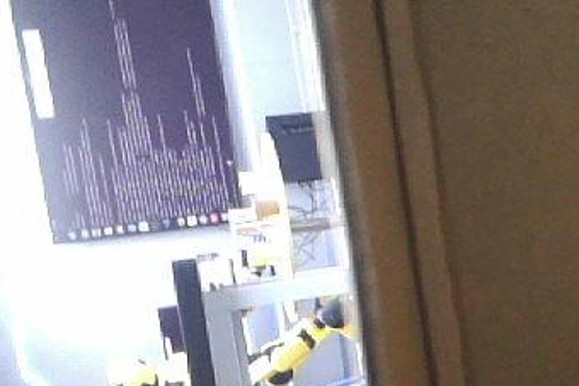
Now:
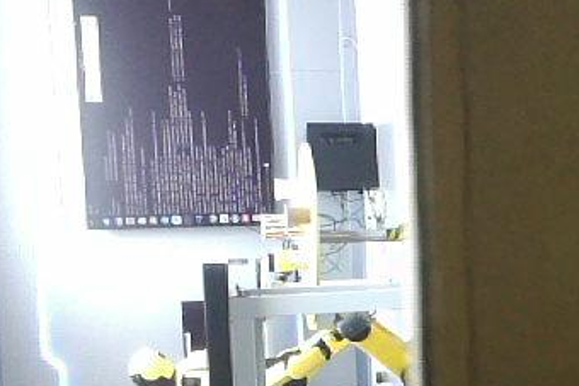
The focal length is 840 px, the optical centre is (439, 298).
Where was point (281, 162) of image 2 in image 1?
[244, 157]
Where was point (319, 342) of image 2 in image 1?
[301, 332]
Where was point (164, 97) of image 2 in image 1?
[118, 105]
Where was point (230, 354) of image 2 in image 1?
[210, 351]
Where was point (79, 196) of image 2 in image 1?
[41, 212]
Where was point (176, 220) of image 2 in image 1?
[143, 226]
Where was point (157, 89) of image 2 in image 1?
[110, 97]
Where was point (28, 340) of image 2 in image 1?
[4, 363]
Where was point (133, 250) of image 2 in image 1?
[102, 261]
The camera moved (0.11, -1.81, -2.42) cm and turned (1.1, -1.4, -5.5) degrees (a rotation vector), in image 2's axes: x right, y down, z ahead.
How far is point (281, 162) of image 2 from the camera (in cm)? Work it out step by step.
Same point in image 1: (244, 157)
Lens distortion: small
Corrected for the turn = (244, 157) rotated by (-1.1, 1.4, 5.5) degrees = (280, 157)
Shift in y = 157 − 162 = -5 px, too small to triangulate
Estimated depth ≈ 502.2 cm
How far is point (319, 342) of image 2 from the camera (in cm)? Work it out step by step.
Same point in image 1: (301, 332)
Lens distortion: small
Corrected for the turn = (301, 332) rotated by (-1.1, 1.4, 5.5) degrees = (318, 336)
Shift in y = 336 − 342 = -6 px, too small to triangulate
Estimated depth ≈ 307.9 cm
